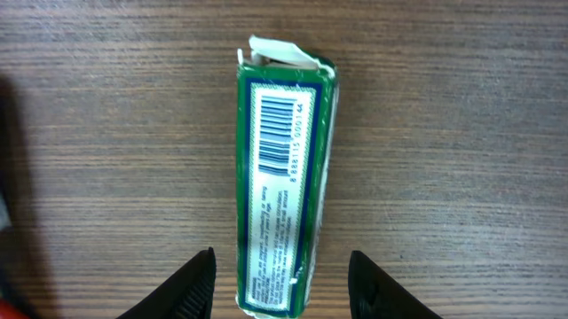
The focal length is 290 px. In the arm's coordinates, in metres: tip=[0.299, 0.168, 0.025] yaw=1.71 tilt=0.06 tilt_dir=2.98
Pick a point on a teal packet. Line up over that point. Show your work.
Teal packet: at (287, 82)
Going straight down, the gripper lands at: (280, 254)
Error right in the image ≈ 0.001 m
Error up in the image ≈ 0.058 m
Image right, in the arm's axes = (cos(yaw), sin(yaw)) = (cos(1.71), sin(1.71)) = (-0.139, 0.990)
Image up, in the arm's axes = (-sin(yaw), cos(yaw)) = (-0.990, -0.139)
Move = error right * image right + error up * image up = 0.001 * (-0.139, 0.990) + 0.058 * (-0.990, -0.139) = (-0.058, -0.007) m
Target = tip + move = (0.299, 0.168) + (-0.058, -0.007) = (0.241, 0.161) m
Length of the move = sqrt((-0.058)^2 + (-0.007)^2) = 0.058 m
Lined up already (within 0.02 m)? 0.058 >= 0.02, so no
